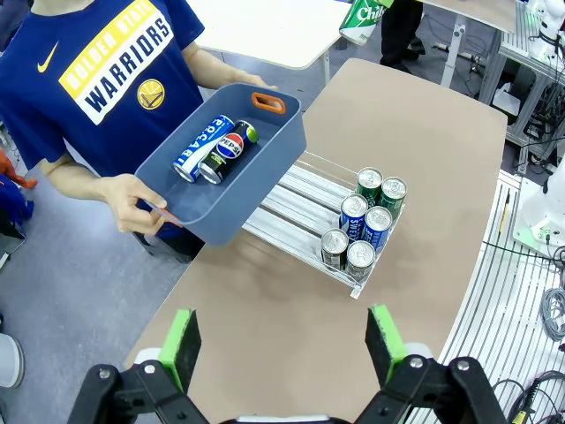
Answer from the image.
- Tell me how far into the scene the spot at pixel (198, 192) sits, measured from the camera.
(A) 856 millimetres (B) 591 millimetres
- (B)
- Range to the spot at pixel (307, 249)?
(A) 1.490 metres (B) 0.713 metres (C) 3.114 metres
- (B)
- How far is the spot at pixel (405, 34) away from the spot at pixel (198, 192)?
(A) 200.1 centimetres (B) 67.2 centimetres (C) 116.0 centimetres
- (A)
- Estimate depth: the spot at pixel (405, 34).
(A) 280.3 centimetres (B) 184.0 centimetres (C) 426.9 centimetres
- (B)
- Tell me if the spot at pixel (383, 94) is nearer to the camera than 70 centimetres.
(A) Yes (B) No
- (B)
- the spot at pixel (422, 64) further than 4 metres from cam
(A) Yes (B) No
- (B)
